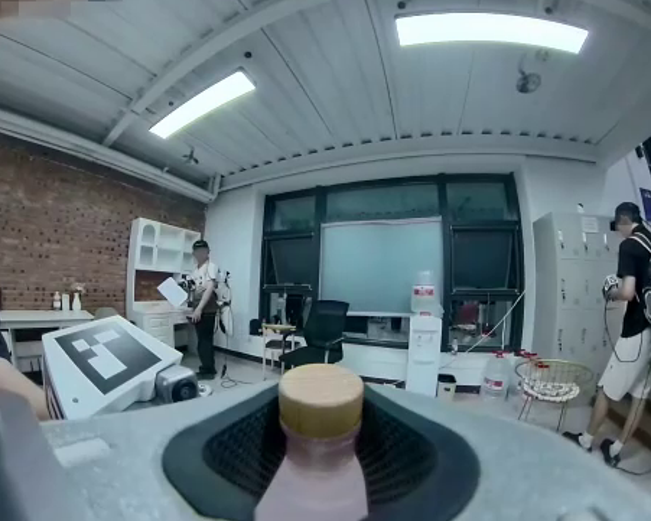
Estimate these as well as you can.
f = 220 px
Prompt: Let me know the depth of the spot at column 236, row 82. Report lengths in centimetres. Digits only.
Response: 126.4

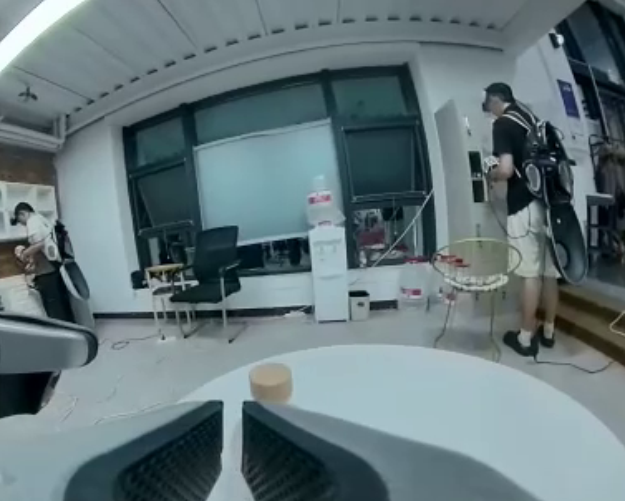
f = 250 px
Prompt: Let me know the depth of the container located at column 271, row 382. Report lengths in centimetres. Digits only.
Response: 14.9

